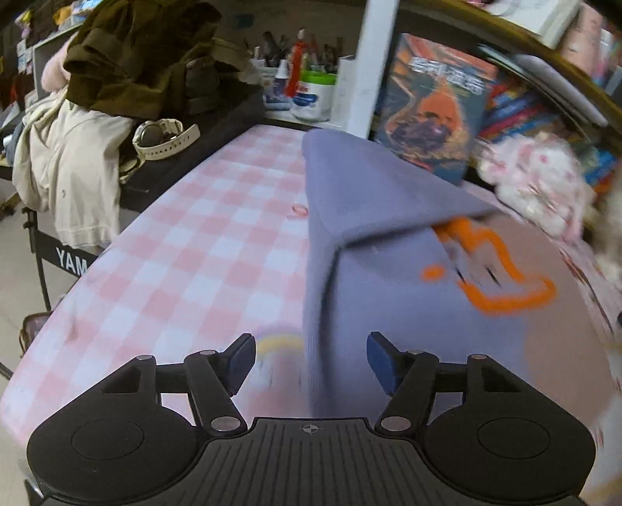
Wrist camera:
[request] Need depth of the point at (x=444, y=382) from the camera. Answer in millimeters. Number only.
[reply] 83
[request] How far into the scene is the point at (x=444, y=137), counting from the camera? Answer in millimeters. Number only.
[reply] 402
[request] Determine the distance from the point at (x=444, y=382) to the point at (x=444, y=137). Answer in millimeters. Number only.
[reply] 438
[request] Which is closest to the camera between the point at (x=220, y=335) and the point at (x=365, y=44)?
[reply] point at (x=220, y=335)
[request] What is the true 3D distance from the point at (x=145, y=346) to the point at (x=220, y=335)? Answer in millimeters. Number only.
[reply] 57
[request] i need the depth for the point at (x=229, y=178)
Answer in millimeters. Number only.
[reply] 335
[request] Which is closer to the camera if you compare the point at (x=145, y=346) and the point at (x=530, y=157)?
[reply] point at (x=145, y=346)
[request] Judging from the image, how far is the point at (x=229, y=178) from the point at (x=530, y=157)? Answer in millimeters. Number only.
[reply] 486
